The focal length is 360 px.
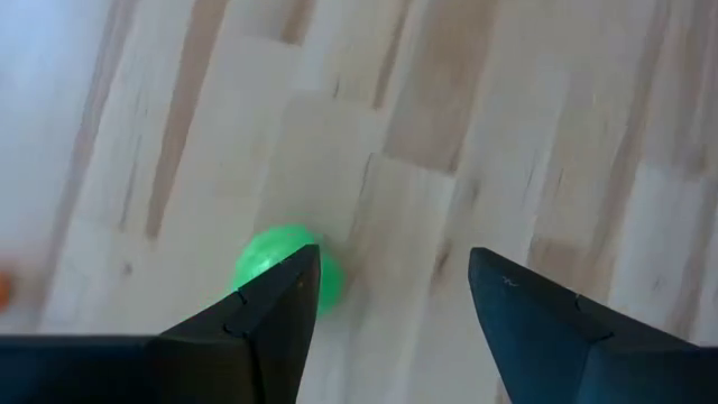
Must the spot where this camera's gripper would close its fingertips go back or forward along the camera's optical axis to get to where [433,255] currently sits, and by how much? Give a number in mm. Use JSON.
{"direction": "forward", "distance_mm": 69}

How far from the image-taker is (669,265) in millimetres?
179

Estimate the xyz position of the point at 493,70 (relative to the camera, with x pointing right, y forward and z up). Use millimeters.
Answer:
(67, 184, 69)

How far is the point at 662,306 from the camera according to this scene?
17.8cm

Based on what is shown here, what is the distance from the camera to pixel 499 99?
0.183 meters

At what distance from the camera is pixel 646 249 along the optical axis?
179mm

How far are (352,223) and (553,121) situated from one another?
0.373 feet

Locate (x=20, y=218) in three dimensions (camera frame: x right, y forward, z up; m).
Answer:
(-0.168, 0.177, -0.006)

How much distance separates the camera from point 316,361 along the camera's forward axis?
17.5 cm

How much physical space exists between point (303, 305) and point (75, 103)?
17.7 cm

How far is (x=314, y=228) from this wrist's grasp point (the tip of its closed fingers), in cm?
7.7

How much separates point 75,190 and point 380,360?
0.172 metres

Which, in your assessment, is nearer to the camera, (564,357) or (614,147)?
(564,357)

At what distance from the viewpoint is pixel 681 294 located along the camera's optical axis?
7.01 inches

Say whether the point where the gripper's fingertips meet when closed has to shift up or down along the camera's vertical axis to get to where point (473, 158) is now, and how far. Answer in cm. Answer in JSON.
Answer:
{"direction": "up", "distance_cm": 4.2}

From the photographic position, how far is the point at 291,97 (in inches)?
7.17

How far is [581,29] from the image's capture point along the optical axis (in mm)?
186

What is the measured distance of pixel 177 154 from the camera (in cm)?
18.0

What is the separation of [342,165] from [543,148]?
101mm

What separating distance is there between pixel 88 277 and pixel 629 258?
0.268 meters

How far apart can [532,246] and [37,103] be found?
0.257 m

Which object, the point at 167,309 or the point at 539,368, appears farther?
the point at 167,309

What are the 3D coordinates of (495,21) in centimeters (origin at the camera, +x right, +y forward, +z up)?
(6.9, 18.5, 9.4)

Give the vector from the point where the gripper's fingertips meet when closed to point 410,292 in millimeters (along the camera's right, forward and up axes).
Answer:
(14, 68, -23)

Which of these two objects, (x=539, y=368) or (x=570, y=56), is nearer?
(x=539, y=368)
